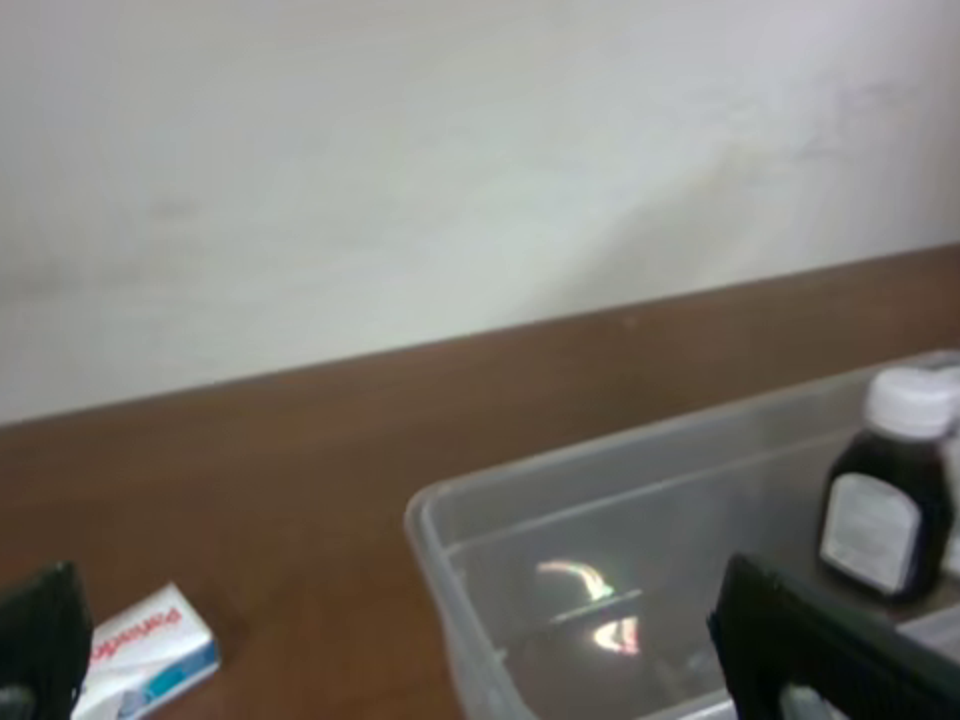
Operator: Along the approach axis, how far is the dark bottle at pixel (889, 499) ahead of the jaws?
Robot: Roughly 0.168 m
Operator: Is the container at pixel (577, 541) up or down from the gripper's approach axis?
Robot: Down
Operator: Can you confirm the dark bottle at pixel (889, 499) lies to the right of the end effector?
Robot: Yes
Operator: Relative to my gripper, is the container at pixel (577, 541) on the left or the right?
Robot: Right
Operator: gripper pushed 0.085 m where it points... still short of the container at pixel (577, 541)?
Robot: Yes
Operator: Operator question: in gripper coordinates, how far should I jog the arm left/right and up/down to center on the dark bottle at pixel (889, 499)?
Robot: 0.222 m right and 0.115 m down
